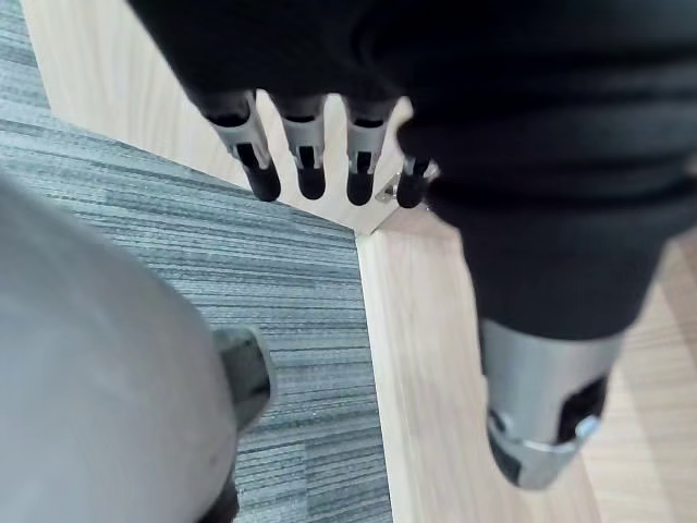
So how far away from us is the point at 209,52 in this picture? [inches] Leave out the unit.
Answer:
2.4
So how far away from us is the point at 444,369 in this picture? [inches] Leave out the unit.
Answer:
19.3
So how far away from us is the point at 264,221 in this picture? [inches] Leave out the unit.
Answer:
20.9
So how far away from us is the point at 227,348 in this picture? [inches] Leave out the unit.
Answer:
3.4
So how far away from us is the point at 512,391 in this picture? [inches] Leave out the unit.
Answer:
1.7
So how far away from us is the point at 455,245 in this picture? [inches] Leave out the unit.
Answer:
23.8
